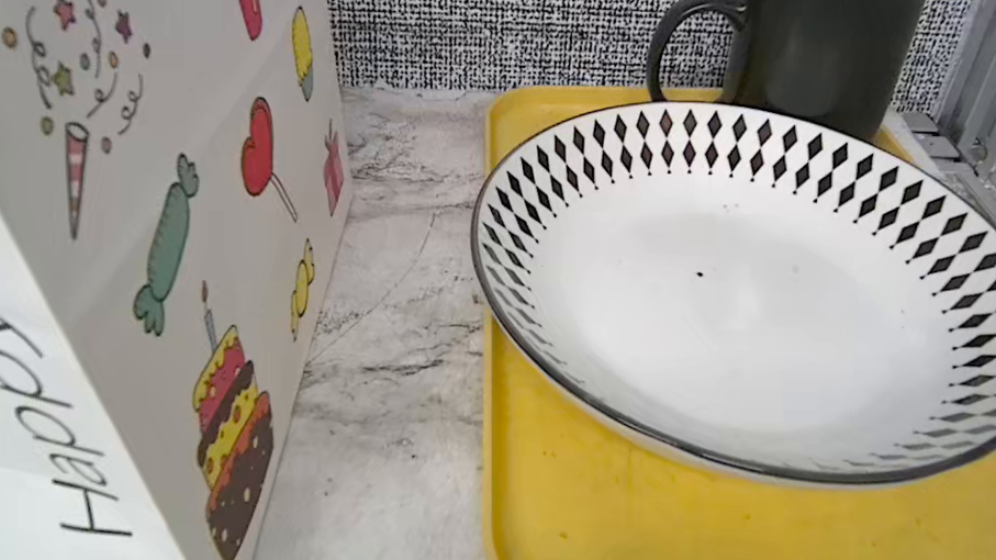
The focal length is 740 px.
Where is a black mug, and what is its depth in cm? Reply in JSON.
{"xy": [825, 10], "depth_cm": 33.1}
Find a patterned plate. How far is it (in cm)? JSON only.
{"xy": [759, 289], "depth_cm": 30.6}
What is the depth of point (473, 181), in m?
0.379
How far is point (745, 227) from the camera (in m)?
0.339
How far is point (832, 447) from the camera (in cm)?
23.7
